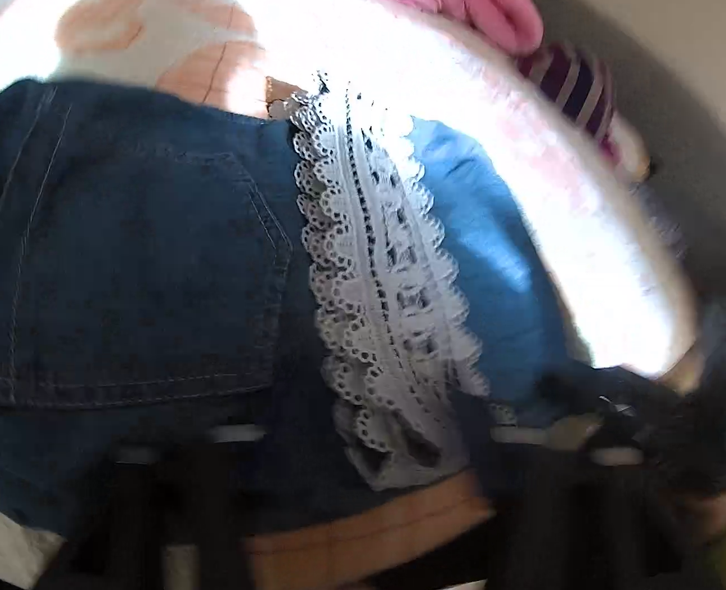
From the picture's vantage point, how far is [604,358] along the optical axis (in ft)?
0.762

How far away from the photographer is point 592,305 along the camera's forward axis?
258 mm

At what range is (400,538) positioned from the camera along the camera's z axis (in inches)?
4.32

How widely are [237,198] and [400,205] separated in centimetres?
7.2

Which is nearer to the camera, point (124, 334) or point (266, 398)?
point (124, 334)

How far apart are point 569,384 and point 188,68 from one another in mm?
288

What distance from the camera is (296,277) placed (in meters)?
0.125

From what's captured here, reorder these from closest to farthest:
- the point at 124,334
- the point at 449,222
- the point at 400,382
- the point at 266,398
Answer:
1. the point at 124,334
2. the point at 266,398
3. the point at 400,382
4. the point at 449,222

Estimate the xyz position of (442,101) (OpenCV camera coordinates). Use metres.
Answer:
(0.081, -0.203, 0.313)

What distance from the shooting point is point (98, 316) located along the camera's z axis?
77 millimetres

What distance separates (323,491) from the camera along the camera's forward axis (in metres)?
0.098

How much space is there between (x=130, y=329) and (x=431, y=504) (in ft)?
0.414

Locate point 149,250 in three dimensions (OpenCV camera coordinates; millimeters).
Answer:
(-69, -14, 96)

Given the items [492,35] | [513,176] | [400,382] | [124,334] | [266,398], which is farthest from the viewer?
[492,35]

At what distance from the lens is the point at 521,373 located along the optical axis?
15.9cm

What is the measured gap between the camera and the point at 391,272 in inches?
5.38

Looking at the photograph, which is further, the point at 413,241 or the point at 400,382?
the point at 413,241

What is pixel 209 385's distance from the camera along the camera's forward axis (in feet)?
0.304

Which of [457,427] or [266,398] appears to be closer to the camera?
[266,398]

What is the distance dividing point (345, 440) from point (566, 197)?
0.402 meters

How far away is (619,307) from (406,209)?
297mm

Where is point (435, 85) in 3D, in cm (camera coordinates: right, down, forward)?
(8.1, -23.7, 33.2)

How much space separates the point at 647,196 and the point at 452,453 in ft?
4.732
